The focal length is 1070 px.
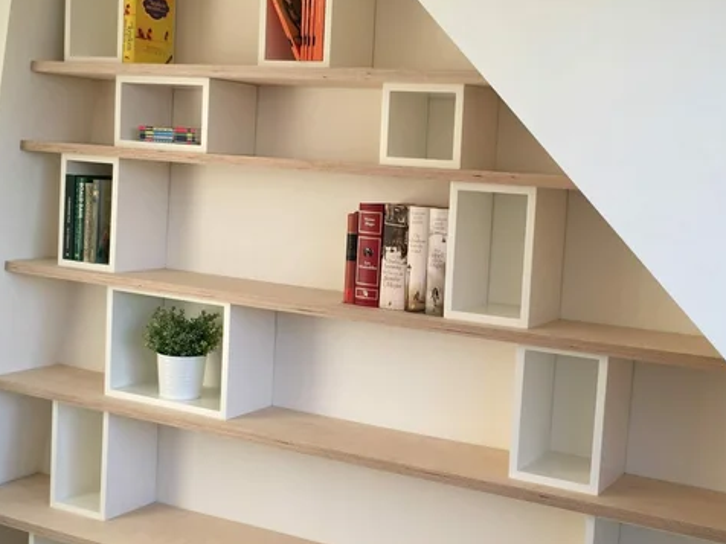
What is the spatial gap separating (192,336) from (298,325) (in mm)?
292

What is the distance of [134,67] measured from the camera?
9.63ft

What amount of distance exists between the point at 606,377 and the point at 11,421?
1.94 m

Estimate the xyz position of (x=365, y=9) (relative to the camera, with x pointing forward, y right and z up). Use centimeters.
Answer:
(276, 1, 68)

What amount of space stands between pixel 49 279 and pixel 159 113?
67 centimetres

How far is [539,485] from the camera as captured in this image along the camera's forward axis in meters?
2.46

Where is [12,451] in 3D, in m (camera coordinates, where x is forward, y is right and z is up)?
(3.41, -1.10, -0.57)

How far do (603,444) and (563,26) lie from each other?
107 cm

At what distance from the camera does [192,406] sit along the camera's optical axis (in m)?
2.95

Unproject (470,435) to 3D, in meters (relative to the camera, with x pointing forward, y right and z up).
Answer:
(2.77, 0.28, -0.42)

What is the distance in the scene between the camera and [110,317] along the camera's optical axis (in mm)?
3078

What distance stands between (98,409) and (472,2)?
176 cm

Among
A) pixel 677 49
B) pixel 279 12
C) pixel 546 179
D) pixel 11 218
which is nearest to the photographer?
pixel 677 49

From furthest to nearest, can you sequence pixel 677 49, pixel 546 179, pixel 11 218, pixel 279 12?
pixel 11 218, pixel 279 12, pixel 546 179, pixel 677 49

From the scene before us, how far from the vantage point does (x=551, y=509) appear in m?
2.66

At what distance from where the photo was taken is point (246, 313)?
9.49ft

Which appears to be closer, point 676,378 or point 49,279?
point 676,378

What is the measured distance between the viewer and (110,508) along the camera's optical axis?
3.12m

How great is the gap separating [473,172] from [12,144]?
4.90 feet

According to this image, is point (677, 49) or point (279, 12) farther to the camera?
point (279, 12)

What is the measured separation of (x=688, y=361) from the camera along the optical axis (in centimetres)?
223

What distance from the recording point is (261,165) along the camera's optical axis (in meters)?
2.73

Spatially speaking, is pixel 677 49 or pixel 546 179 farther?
pixel 546 179
